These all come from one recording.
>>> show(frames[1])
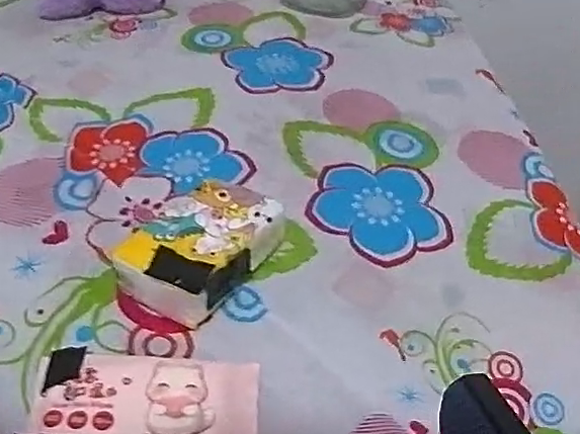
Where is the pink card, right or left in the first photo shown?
left

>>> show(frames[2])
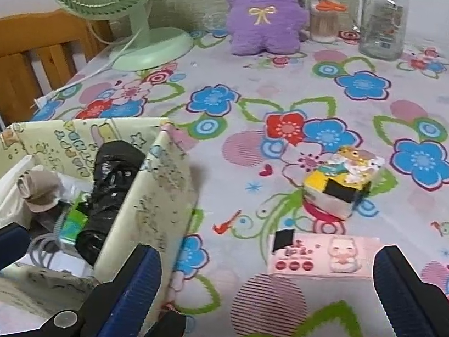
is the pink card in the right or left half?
right

